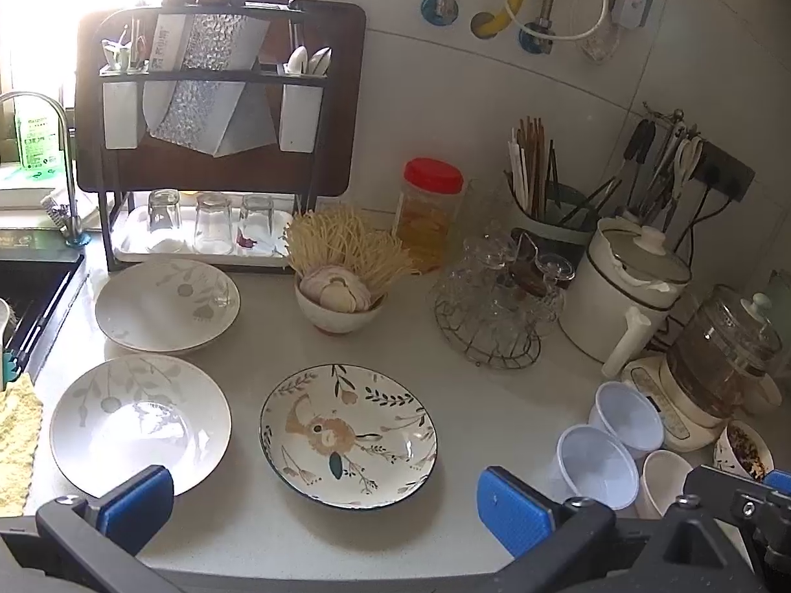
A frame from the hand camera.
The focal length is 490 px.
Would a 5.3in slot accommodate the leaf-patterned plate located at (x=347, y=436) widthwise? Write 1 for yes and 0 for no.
0
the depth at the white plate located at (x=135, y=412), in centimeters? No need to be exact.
It's about 49cm away.
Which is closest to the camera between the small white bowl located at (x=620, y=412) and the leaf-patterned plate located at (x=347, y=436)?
The nearer one is the leaf-patterned plate.
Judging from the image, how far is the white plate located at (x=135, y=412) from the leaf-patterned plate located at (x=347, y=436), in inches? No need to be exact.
approx 9in
